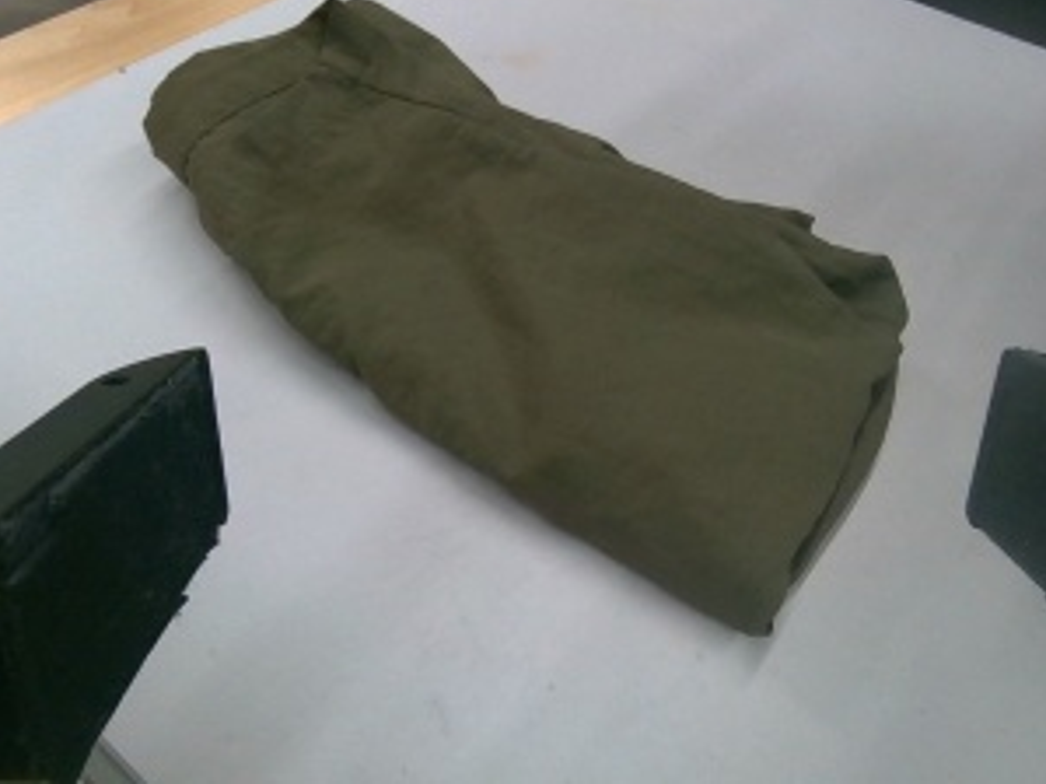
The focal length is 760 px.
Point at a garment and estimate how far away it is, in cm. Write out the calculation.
Pixel: (543, 295)
Opposite edges: (155, 89), (866, 474)
Size in pixels = sqrt((866 - 155)**2 + (474 - 89)**2) = 809 px
True size ~ 29.9 cm
Distance = focal length * true size / size in pixels = 760 * 29.9 / 809 = 28.1 cm
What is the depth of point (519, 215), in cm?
29.0
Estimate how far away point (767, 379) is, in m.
0.258
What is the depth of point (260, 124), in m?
0.287
